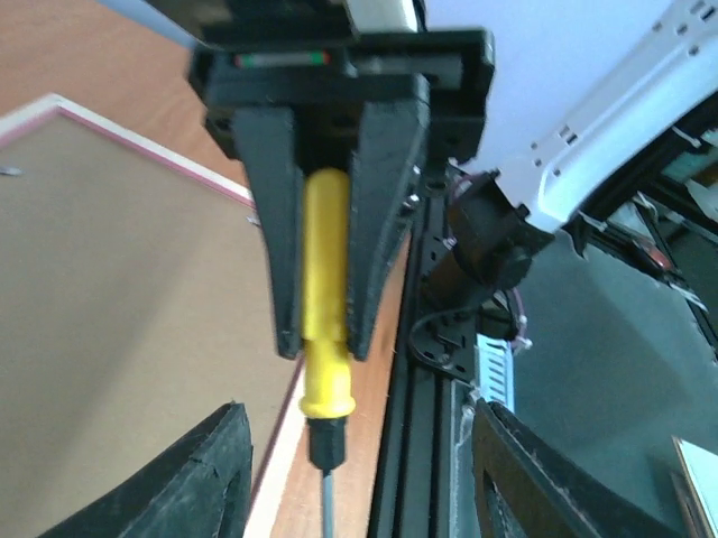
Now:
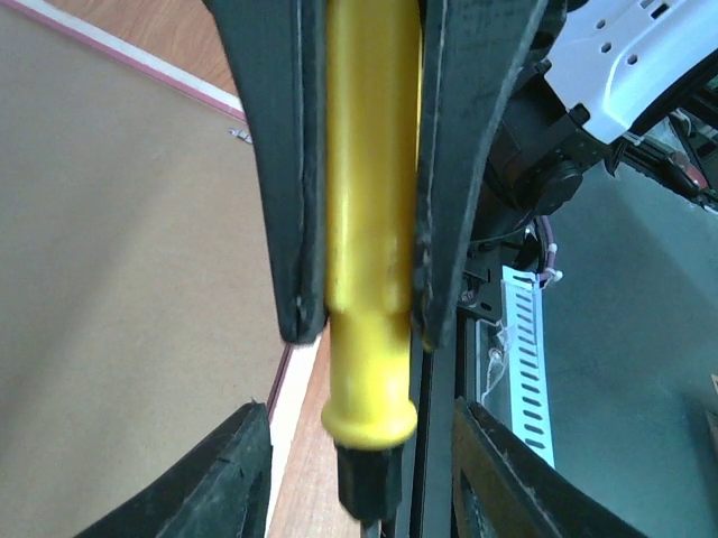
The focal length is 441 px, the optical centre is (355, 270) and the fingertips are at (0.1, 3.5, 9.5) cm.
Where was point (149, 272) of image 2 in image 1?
[176, 331]
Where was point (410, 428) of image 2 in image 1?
[350, 409]
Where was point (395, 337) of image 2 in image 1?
[338, 354]
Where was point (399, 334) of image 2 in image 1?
[341, 353]
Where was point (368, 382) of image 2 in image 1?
[323, 380]
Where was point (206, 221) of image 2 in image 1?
[224, 291]
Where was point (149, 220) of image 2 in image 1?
[178, 289]
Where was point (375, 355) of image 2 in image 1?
[327, 364]
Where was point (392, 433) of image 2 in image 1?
[335, 410]
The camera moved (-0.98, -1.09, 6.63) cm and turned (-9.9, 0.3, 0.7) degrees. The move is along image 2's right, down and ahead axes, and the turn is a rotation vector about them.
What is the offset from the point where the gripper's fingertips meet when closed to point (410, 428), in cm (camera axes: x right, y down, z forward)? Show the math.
Match in image 1: (350, 409)
Lens distortion: small
Corrected for the turn = (350, 409) rotated by (9.9, -0.3, -0.7) degrees = (349, 329)
Parallax in y = 329 - 428 = -99 px
Pixels from centre = 329 - 270 = 59 px
Depth = (focal length * move down - pixels from centre * move ahead) / parallax = (441 * (-1.09) - 59 * 6.63) / (-99) = (-480.69 - 391.17) / (-99) = -871.86 / (-99) = 8.8 cm
Right of the camera = (x - centre x) * depth / focal length = (410 - 355) * 8.8 / 441 = 1.1 cm
Down from the camera = (y - centre y) * depth / focal length = (428 - 270) * 8.8 / 441 = 3.2 cm
From the fingertips = (right, down, depth) - fingertips = (1.1, 3.2, 8.8) - (0.1, 3.5, 9.5) = (1.0, -0.3, -0.7) cm
Between the fingers? yes
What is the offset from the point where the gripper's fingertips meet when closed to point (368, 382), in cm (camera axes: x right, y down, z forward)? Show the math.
Match in image 1: (323, 380)
Lens distortion: small
Corrected for the turn = (323, 380) rotated by (9.9, -0.3, -0.7) degrees = (322, 302)
Parallax in y = 302 - 382 = -80 px
Pixels from centre = 302 - 270 = 32 px
Depth = (focal length * move down - pixels from centre * move ahead) / parallax = (441 * (-1.09) - 32 * 6.63) / (-80) = (-480.69 - 212.16) / (-80) = -692.85 / (-80) = 8.7 cm
Right of the camera = (x - centre x) * depth / focal length = (368 - 355) * 8.7 / 441 = 0.3 cm
Down from the camera = (y - centre y) * depth / focal length = (382 - 270) * 8.7 / 441 = 2.2 cm
From the fingertips = (right, down, depth) - fingertips = (0.3, 2.2, 8.7) - (0.1, 3.5, 9.5) = (0.2, -1.3, -0.8) cm
Between the fingers? maybe
